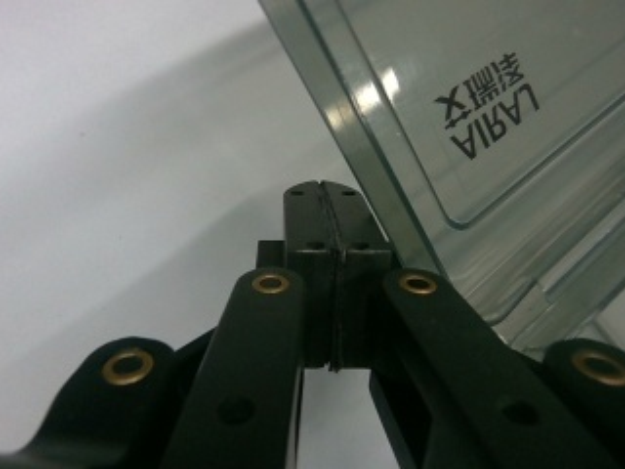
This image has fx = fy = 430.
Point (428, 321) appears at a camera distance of 2.7 inches.
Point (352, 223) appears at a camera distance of 3.7 inches.
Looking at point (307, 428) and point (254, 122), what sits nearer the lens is point (307, 428).
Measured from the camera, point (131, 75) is 4.8 inches away.
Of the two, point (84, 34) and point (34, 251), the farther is point (84, 34).
